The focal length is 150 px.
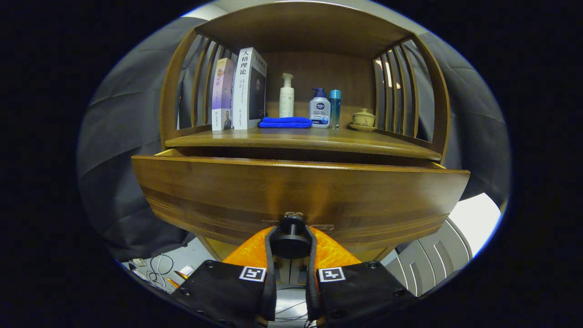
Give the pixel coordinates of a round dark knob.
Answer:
[291, 234]

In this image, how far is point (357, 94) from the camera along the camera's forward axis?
443 mm

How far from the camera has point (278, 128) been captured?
335 mm

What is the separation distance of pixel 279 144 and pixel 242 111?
204 mm

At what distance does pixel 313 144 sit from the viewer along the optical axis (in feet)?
0.582

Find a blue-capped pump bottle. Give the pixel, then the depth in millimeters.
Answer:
(319, 109), 382 millimeters

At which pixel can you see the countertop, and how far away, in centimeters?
(300, 138), 18.7 centimeters

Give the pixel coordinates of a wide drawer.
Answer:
(300,192)

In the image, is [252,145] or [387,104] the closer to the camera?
[252,145]

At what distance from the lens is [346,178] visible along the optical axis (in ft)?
0.360

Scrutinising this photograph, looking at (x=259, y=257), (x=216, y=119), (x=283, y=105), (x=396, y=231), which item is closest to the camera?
(x=259, y=257)

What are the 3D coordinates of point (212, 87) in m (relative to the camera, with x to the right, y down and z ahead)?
(-0.228, -0.261, 0.304)

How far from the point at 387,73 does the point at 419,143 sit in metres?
0.321

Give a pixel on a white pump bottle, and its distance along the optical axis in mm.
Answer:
(286, 96), 395 mm

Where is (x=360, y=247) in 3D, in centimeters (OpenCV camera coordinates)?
(7.9, 10.6, 14.3)

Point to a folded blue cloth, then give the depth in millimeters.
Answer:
[285,120], 359 millimeters

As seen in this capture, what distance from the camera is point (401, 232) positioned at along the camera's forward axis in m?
0.134

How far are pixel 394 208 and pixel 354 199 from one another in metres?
0.050

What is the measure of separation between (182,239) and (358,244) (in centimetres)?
113.4

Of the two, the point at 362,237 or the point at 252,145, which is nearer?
the point at 362,237

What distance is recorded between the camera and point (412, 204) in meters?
0.117

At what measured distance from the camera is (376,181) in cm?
10.9

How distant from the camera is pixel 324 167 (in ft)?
0.355
